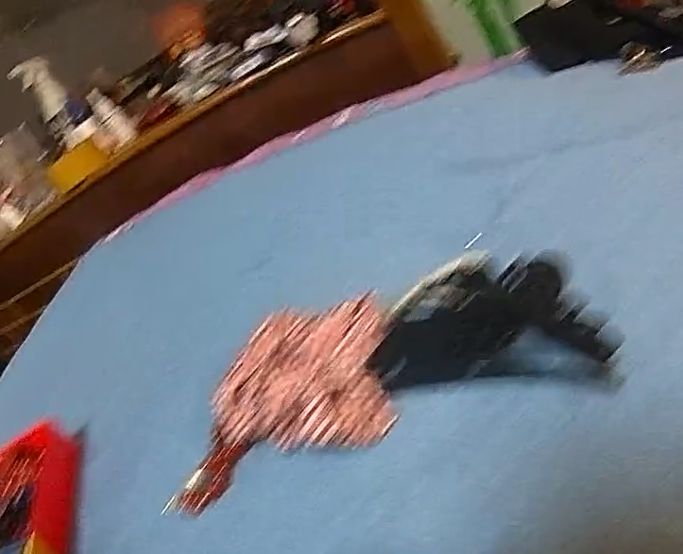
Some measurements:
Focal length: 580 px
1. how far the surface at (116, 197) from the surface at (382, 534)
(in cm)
85.4 cm.
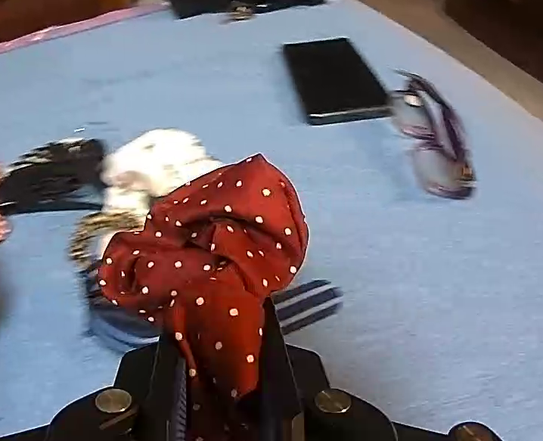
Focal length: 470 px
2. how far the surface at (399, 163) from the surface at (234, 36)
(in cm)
31.9 cm.
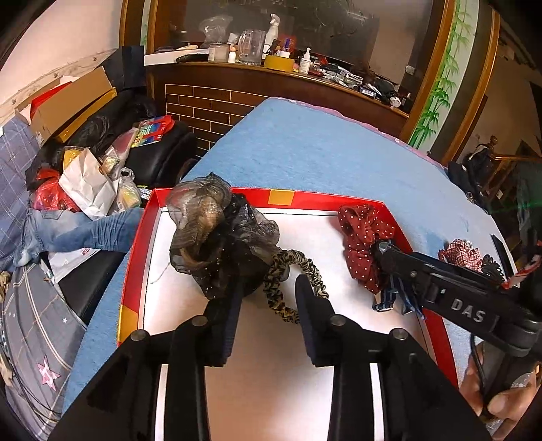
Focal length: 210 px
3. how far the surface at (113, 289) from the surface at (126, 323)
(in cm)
6.1 cm.
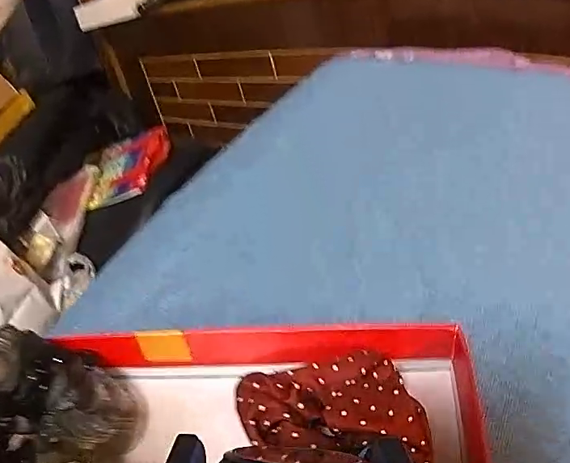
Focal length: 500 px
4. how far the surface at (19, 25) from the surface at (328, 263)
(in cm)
117.0 cm.
